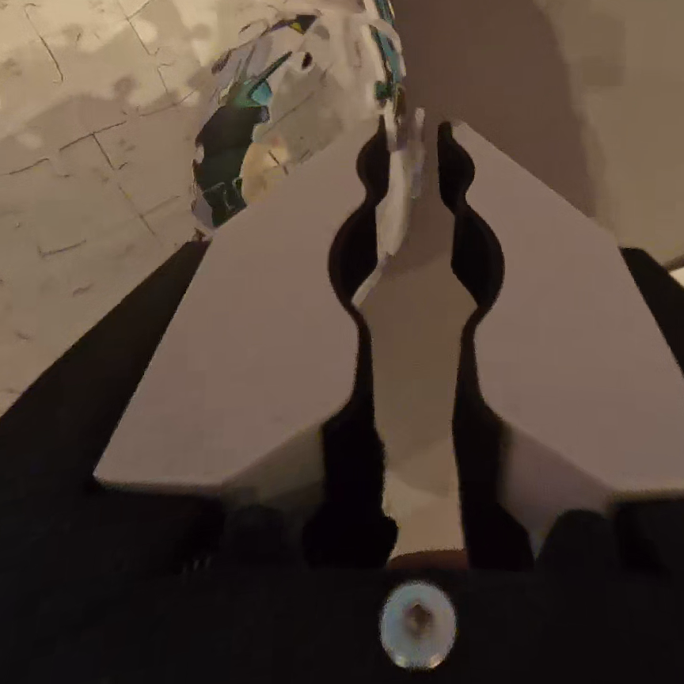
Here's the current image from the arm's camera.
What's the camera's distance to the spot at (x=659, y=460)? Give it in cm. 6.8 centimetres, roughly.
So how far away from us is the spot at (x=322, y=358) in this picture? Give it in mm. I'd estimate 80 millimetres.
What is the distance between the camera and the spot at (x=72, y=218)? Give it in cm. Somewhere near 18.1 centimetres.
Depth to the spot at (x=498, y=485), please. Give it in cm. The depth is 7.8 centimetres.
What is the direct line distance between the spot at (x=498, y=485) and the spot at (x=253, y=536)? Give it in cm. 2.9 centimetres
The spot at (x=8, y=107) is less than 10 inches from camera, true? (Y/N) Y
